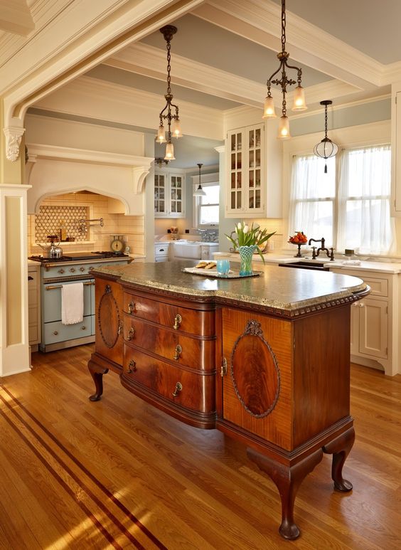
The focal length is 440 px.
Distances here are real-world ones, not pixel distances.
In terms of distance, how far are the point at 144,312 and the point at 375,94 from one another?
3.58 metres

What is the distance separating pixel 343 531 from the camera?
203 centimetres

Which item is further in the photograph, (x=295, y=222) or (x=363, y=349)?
(x=295, y=222)

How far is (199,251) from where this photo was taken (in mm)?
8852

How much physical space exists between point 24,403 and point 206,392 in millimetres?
1884

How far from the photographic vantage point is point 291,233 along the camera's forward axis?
18.9 feet

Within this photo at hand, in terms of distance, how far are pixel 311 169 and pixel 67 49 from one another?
11.5ft

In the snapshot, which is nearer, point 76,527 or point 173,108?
point 76,527

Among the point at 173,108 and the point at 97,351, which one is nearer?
the point at 97,351

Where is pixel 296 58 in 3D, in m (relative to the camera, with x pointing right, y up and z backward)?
(0.80, 1.81, -3.67)

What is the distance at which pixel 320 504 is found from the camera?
7.36 feet

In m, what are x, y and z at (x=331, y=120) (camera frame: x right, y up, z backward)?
(1.54, 1.81, -5.15)

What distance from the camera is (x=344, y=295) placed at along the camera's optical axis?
220cm

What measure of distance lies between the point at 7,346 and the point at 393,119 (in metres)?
4.30

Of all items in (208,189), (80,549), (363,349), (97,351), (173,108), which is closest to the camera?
(80,549)

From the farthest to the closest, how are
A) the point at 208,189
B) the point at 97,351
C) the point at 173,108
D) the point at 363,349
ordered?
the point at 208,189 > the point at 173,108 > the point at 363,349 > the point at 97,351

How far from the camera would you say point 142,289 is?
2734mm

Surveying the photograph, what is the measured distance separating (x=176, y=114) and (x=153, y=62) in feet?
2.60

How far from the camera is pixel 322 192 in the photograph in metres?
5.36

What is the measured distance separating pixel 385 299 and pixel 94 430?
282 centimetres

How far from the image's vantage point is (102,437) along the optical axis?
295cm

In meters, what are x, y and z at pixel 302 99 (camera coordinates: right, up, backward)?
(0.62, 1.06, -2.65)

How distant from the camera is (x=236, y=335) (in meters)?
2.19
